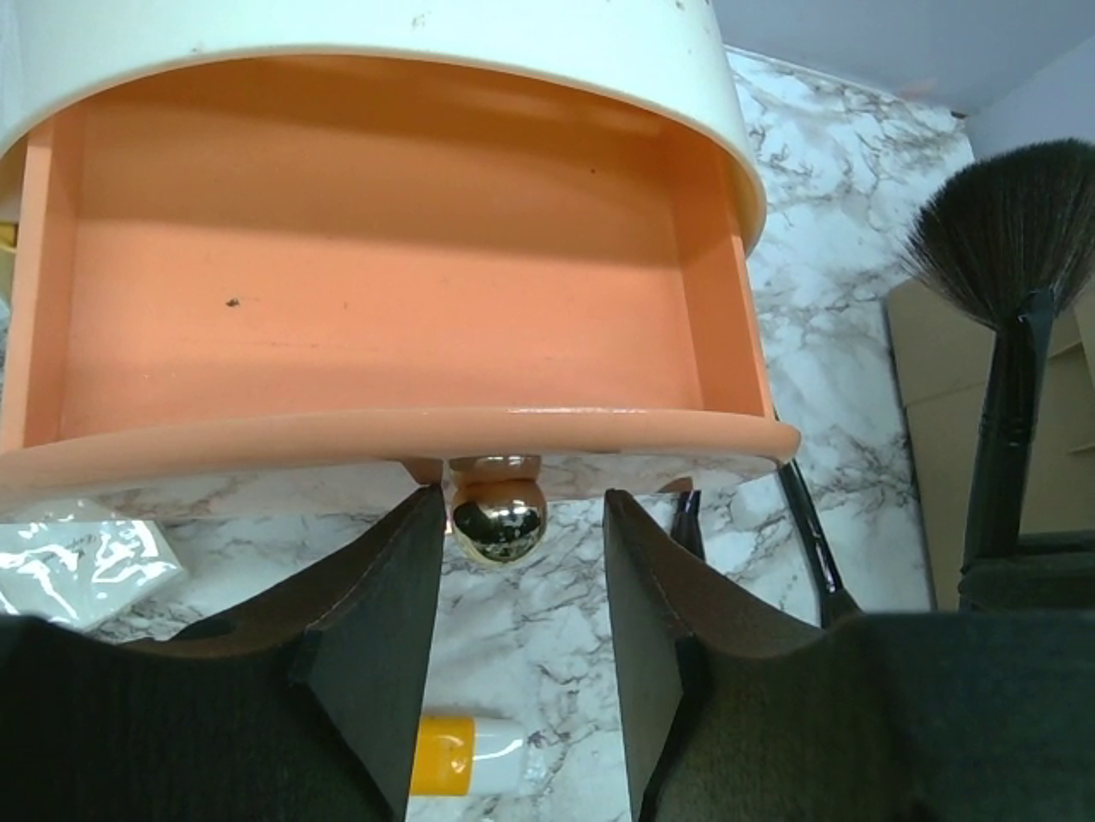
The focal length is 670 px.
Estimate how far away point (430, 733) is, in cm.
31.8
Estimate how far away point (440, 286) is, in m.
0.199
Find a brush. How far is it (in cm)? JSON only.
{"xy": [1001, 244], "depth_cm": 17.5}
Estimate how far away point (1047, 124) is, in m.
0.686
